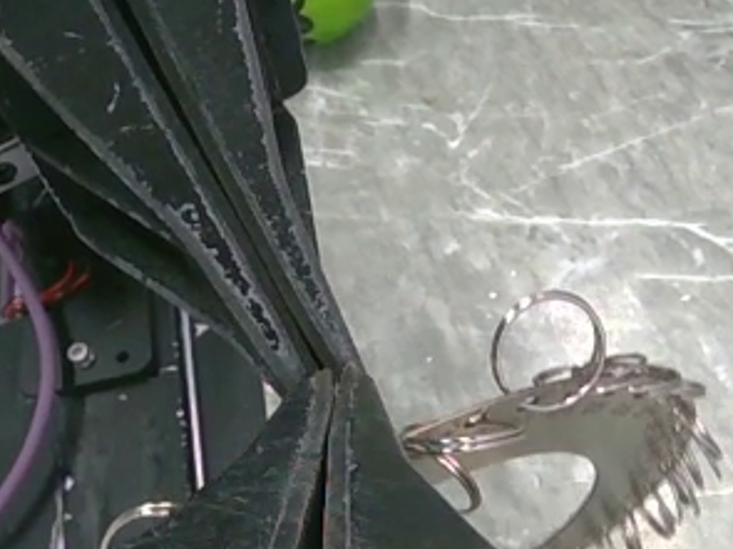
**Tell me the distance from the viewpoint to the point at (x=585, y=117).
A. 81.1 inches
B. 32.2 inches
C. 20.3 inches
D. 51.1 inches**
C.

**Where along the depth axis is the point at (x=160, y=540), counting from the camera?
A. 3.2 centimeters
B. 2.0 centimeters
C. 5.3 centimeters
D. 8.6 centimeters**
D.

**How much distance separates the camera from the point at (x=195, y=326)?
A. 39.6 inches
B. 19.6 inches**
B.

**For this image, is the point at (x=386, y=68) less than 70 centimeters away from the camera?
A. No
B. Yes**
B.

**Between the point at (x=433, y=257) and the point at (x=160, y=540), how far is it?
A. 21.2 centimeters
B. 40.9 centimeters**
B.

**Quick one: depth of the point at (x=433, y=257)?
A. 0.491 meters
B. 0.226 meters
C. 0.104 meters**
A.

